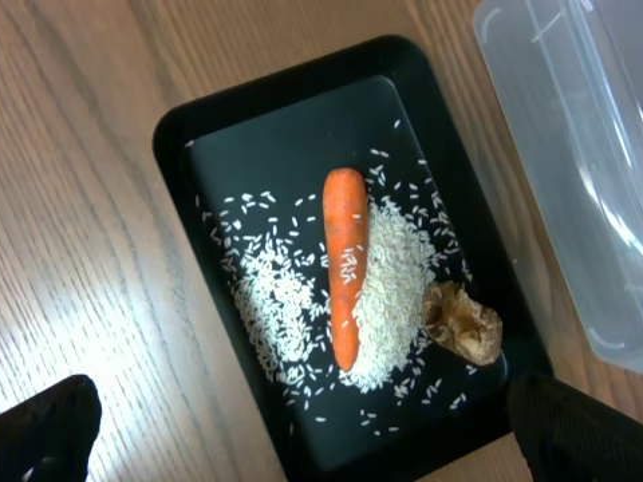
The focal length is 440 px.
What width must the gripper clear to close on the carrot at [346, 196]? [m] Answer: 0.024 meters
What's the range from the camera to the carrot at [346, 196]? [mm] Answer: 287 millimeters
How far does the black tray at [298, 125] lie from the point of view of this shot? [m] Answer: 0.309 meters
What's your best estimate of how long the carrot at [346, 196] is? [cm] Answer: 13.0 centimeters
